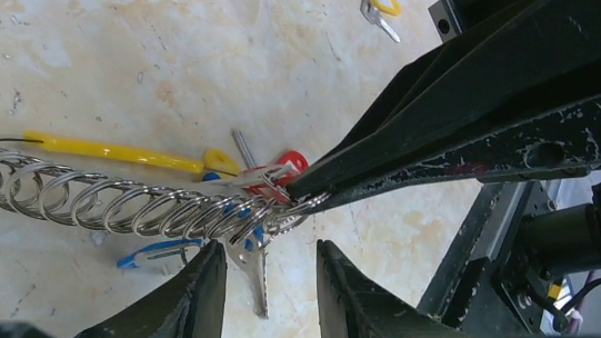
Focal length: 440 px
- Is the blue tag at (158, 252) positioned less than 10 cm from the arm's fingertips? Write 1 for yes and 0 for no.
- 1
